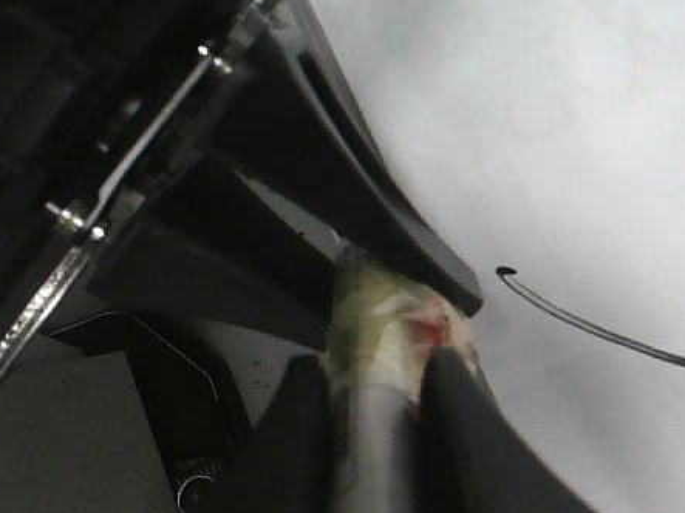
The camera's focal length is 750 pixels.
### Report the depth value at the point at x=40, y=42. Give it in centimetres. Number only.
12.9

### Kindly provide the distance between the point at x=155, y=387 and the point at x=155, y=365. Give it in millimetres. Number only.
33

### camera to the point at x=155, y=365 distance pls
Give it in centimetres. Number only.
106.1

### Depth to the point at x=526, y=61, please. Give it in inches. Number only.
9.0

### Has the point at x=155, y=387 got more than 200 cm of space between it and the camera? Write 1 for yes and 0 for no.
0

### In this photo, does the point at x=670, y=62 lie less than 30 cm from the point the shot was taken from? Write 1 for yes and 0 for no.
1

